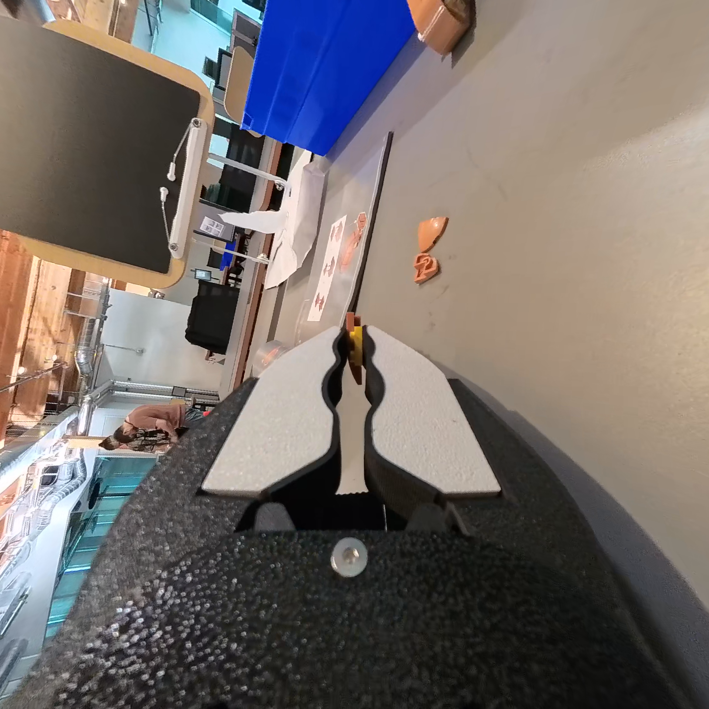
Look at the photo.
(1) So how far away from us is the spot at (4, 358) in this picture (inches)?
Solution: 163.2
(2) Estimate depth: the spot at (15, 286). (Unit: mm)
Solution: 4101
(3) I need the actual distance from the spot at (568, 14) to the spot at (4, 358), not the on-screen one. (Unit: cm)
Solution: 639.3
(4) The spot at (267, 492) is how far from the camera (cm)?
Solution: 6.2
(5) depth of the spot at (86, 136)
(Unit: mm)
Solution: 447
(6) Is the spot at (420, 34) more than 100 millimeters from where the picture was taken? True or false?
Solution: True
